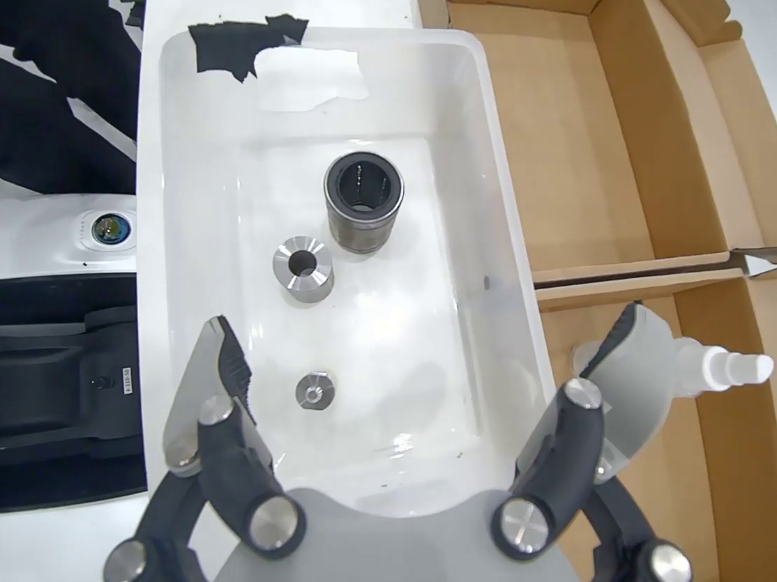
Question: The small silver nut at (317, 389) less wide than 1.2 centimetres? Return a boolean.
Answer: false

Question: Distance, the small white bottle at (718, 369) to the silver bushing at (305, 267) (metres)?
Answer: About 0.260 metres.

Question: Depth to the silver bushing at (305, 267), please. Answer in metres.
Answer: Depth: 0.229 metres.

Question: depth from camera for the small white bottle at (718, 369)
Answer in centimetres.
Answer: 17.7 centimetres, roughly.

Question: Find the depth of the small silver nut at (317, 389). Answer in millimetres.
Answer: The depth is 228 millimetres.

